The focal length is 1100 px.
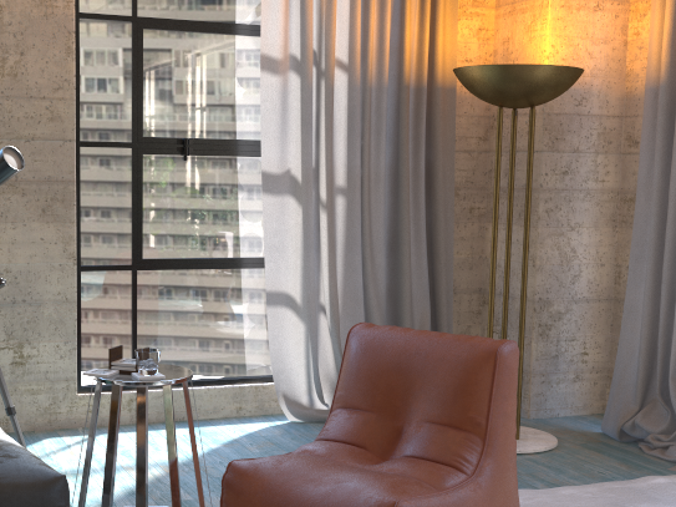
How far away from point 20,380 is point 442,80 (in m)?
2.73

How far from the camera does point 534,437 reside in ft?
18.2

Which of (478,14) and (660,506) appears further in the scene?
(478,14)

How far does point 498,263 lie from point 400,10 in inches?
59.2

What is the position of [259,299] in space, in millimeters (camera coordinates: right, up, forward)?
(-427, -251, 5980)

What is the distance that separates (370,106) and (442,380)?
241 cm

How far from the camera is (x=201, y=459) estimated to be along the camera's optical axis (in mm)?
5014

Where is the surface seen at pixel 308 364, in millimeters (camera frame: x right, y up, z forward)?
(-159, -587, 5820)

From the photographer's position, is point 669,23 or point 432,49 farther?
point 432,49

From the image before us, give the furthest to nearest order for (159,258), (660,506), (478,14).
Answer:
(478,14), (159,258), (660,506)

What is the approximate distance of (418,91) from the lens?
6.04 metres

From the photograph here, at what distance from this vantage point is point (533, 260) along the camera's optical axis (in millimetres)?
6018

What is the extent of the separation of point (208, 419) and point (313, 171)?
1.43 meters

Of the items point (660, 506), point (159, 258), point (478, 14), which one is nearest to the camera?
point (660, 506)

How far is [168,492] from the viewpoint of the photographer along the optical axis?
176 inches

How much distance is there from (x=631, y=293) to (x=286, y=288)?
1784mm

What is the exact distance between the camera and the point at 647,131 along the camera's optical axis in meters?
5.72

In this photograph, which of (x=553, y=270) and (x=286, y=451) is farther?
(x=553, y=270)

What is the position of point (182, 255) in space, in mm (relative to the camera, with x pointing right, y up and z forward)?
(-818, -13, 5778)

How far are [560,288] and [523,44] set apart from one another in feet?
4.38

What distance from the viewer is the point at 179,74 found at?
570 cm

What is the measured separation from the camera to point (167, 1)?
5642mm

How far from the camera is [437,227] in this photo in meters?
6.03
